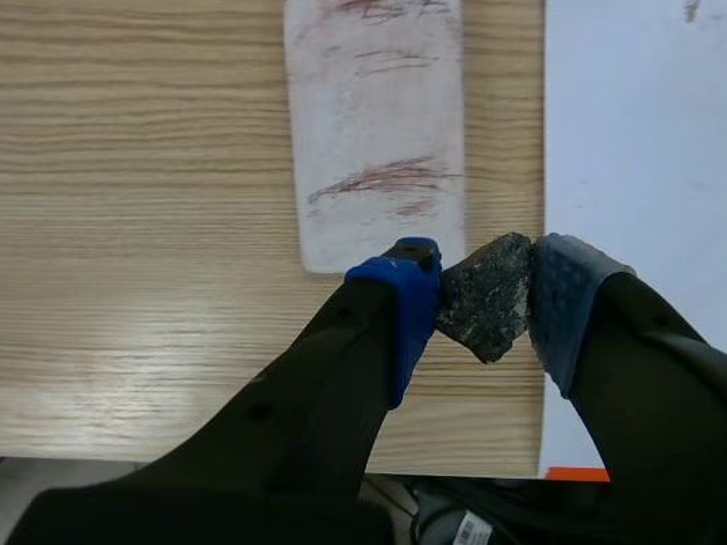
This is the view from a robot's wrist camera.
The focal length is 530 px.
<question>What's the dark grey mineral's width?</question>
<answer>2.1 centimeters</answer>
<question>How much distance separates the camera from the white paper sheet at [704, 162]?</question>
<answer>19.1 centimeters</answer>
<question>Checking: how far is the dark grey mineral from my camera right now?</question>
<answer>12.9 centimeters</answer>
<question>Can you tell how far the white streak plate is from the camera?</question>
<answer>18.5 centimeters</answer>
